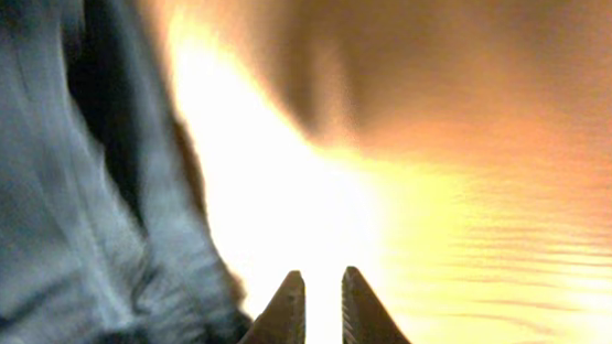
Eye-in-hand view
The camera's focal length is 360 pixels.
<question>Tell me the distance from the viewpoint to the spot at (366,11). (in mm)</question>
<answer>114 millimeters.</answer>
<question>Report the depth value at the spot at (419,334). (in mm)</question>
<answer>170 millimeters.</answer>
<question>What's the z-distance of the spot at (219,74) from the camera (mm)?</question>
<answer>120 millimeters.</answer>
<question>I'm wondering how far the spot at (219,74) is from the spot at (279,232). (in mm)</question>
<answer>64 millimeters.</answer>
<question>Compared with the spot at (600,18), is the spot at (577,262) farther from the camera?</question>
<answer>Yes.</answer>
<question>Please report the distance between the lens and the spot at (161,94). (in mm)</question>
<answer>122 millimeters.</answer>
